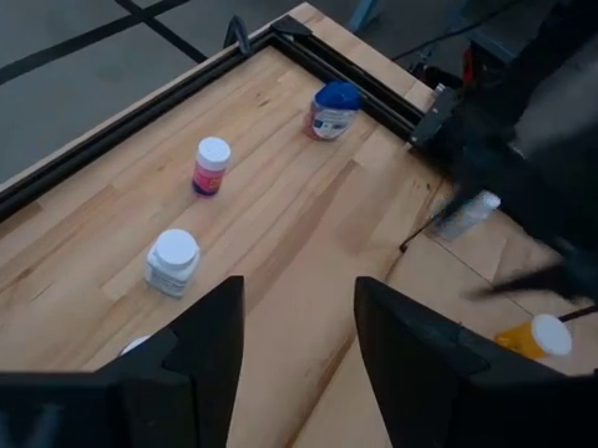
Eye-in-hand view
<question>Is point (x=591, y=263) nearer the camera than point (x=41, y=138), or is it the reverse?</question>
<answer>point (x=591, y=263)</answer>
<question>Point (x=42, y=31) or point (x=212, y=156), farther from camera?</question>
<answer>point (x=42, y=31)</answer>
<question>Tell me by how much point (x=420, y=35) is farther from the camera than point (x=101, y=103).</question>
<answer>120cm</answer>
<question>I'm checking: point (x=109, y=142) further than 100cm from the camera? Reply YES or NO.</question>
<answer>NO</answer>
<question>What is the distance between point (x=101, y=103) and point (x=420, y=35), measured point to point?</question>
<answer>219cm</answer>
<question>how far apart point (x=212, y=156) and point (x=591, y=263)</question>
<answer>37cm</answer>
